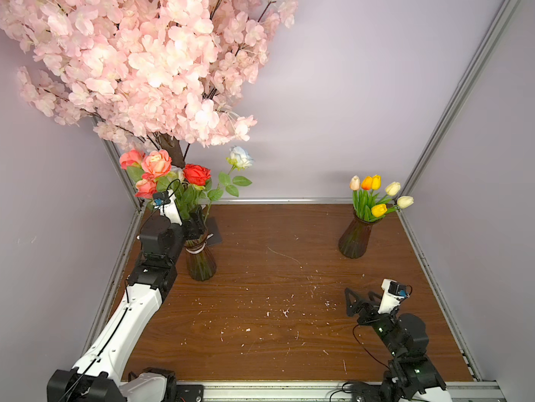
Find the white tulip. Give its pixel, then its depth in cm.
(404, 201), 83.1 cm
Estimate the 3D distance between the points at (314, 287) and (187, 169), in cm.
58.2
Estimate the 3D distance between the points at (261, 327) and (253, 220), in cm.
44.8
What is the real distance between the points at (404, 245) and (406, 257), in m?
0.054
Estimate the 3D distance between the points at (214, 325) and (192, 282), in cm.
18.1
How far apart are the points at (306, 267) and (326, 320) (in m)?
0.205
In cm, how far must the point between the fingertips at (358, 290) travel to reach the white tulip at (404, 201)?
30.3
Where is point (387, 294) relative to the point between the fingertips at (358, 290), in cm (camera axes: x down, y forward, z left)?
-1.3, -10.2, -3.8
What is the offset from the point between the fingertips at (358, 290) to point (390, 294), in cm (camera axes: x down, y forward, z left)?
-1.5, -10.9, -4.2
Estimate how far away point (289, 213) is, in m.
1.208
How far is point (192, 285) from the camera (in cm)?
97.3
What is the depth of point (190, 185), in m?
0.797
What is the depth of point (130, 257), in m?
1.063
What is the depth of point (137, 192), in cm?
74.8
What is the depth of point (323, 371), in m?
0.800
